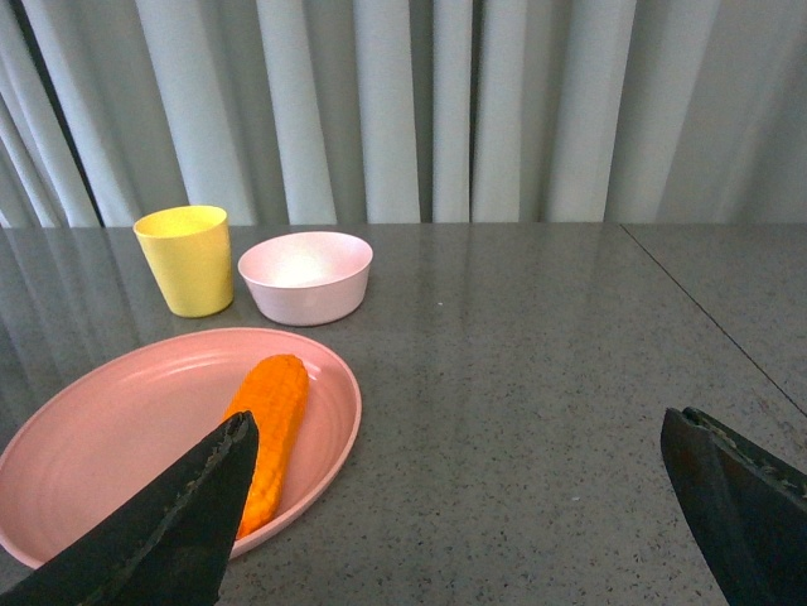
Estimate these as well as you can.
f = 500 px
Q: Which side edge of the frame is the cup closest to: right or left?
A: Left.
Q: Would the NumPy slice img[:, img.shape[1] // 2:] include the cup?
A: No.
